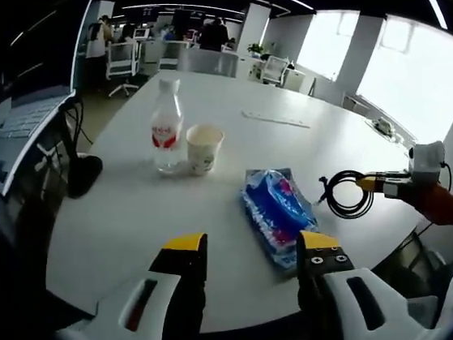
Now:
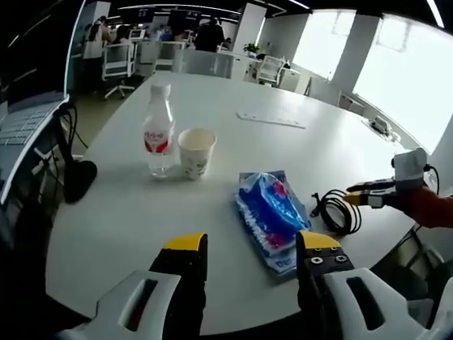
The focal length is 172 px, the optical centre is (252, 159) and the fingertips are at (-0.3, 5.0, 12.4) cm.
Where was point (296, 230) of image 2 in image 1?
[300, 228]
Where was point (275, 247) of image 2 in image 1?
[282, 243]
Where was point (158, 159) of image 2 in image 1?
[165, 155]
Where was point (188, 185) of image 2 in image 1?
[195, 181]
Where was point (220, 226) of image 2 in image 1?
[226, 223]
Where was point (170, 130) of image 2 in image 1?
[178, 125]
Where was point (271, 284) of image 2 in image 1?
[276, 281]
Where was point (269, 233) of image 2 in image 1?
[276, 229]
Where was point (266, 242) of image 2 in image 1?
[273, 238]
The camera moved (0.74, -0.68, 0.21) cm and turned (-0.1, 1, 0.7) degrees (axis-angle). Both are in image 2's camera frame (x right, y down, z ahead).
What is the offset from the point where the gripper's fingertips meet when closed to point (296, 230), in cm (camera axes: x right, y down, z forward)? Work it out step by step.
Same point in image 1: (300, 228)
Lens distortion: small
Without the rotation = (300, 228) rotated by (0.1, -1, -0.7) degrees = (298, 227)
Parallax in y = 227 - 230 = -3 px, too small to triangulate
Depth ≈ 23.8 cm
Right of the camera ≈ 6.6 cm
Down from the camera ≈ 10.9 cm
Offset = (right, down, depth) - fingertips = (6.6, 10.9, 23.8) - (-0.3, 5.0, 12.4) = (6.9, 5.9, 11.4) cm
Between the fingers? no
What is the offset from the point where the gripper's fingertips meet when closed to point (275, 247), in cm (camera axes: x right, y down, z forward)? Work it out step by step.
Same point in image 1: (282, 243)
Lens distortion: too large to triangulate
Depth ≈ 23.3 cm
Right of the camera ≈ 3.5 cm
Down from the camera ≈ 13.3 cm
Offset = (right, down, depth) - fingertips = (3.5, 13.3, 23.3) - (-0.3, 5.0, 12.4) = (3.8, 8.3, 10.9) cm
Between the fingers? no
